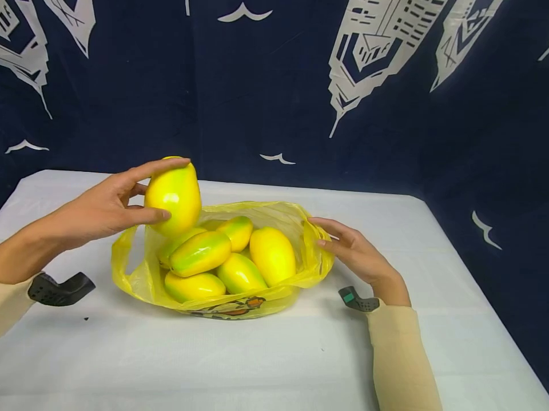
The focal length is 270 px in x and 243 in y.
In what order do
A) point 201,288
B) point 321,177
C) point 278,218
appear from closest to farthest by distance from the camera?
point 201,288, point 278,218, point 321,177

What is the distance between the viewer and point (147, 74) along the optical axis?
1.447 feet

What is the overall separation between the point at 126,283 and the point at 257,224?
294 millimetres

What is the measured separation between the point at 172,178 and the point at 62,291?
0.171 m

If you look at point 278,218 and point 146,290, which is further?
point 278,218

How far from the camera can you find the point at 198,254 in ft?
1.370

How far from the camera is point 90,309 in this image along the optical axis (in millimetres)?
417

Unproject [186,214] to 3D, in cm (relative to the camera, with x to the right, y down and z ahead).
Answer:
(-10.3, 1.1, 30.7)

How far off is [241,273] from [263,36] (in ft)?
1.403

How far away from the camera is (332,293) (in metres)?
0.538

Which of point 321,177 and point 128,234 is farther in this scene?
point 321,177

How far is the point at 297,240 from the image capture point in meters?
0.554

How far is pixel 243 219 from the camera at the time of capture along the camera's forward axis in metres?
0.563

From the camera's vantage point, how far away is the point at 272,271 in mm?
480

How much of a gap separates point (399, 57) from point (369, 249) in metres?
0.352

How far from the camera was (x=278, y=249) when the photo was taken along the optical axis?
0.497m

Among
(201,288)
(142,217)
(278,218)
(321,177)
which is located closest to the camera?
(142,217)

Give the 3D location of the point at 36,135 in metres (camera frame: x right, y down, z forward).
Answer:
(-0.505, -0.167, 0.520)

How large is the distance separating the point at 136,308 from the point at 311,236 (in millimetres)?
329

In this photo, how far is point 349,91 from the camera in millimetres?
525

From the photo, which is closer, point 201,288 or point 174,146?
point 201,288

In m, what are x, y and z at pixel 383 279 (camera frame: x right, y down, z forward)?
(0.169, 0.129, 0.454)

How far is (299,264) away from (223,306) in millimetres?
171
